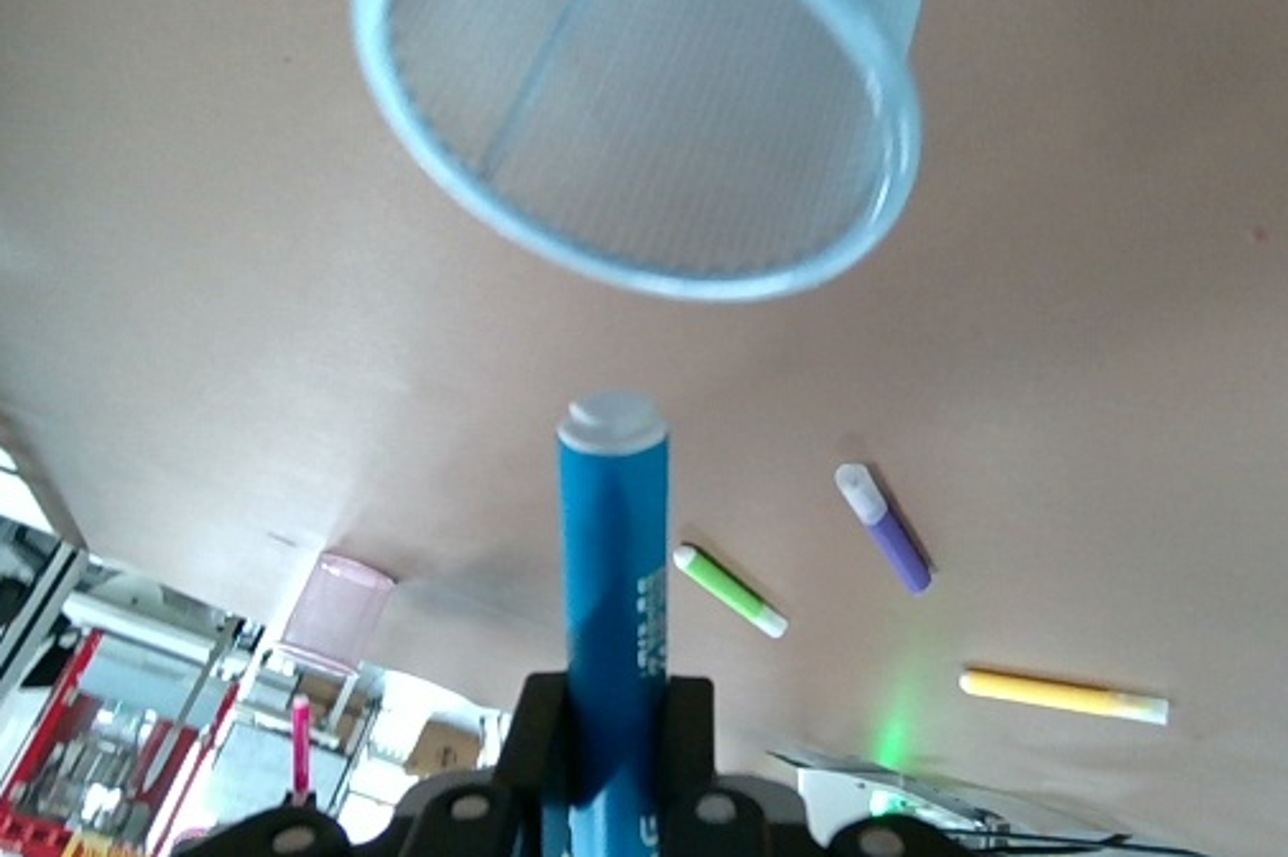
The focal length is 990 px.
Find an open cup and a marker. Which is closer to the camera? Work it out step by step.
Open cup: at (656, 67), depth ≈ 19.2 cm
Marker: at (615, 577), depth ≈ 13.5 cm
Comparison: 13.5 < 19.2
Closer to the camera: marker
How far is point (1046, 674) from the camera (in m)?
0.65
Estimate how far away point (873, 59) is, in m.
0.13
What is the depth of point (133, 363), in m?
0.64
